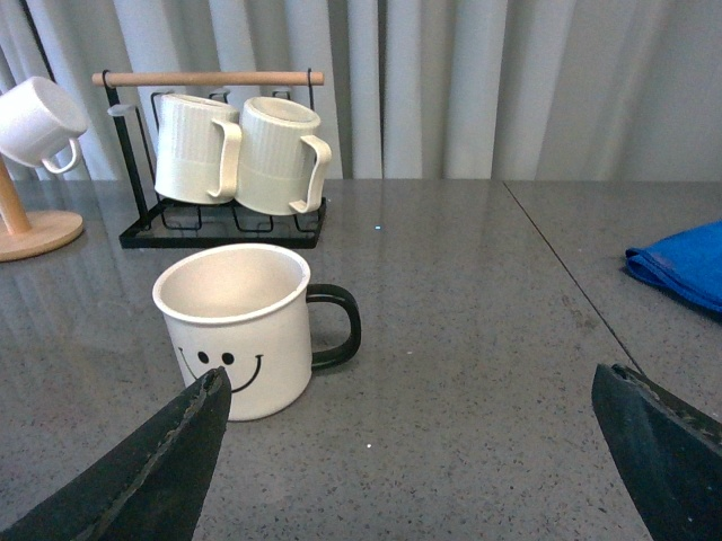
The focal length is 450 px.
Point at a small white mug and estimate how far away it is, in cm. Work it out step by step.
Location: (199, 132)
Edges: (195, 203), (201, 98)
Apparent size = sqrt((201 - 195)^2 + (203 - 98)^2) = 105 px
Physical size: about 10.3 cm
Distance = focal length * physical size / apparent size = 450 * 10.3 / 105 = 44.1 cm
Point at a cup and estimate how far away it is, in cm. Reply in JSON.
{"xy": [231, 301], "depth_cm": 32.2}
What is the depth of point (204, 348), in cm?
25.5
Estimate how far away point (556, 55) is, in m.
0.632
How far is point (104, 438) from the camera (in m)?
0.281
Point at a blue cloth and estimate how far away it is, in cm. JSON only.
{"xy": [683, 264], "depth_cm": 42.2}
